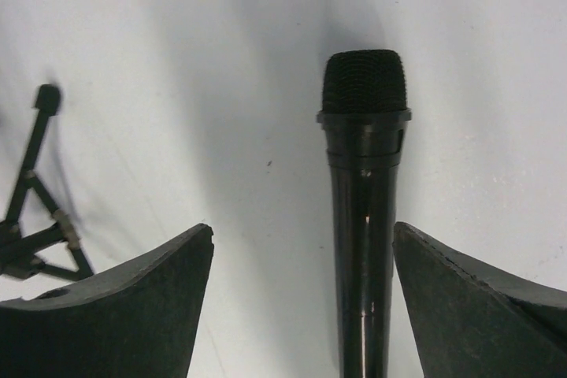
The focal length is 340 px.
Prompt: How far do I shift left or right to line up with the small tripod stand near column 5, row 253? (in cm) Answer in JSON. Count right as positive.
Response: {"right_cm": -20.0}

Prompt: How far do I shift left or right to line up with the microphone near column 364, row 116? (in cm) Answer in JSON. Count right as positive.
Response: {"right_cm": 3.0}

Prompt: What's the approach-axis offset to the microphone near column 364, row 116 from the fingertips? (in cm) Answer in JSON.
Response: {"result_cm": 5.1}

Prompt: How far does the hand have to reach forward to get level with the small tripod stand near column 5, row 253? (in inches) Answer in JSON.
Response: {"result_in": 1.1}

